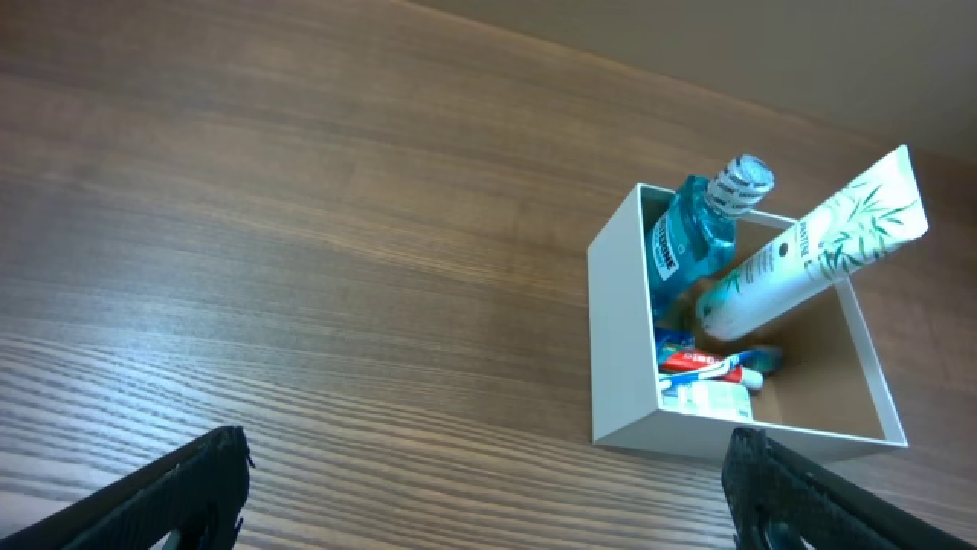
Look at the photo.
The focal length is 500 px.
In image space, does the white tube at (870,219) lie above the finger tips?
Yes
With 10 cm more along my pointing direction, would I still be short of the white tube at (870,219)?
Yes
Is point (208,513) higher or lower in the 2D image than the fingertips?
Lower
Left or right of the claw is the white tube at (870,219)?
Right
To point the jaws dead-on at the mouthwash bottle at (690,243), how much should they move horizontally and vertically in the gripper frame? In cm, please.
Right: 14.5 cm, then down: 6.3 cm
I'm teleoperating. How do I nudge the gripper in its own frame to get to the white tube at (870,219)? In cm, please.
Right: 22.9 cm, then down: 2.6 cm, then forward: 20.9 cm
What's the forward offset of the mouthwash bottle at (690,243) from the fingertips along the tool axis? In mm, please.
Approximately 260 mm
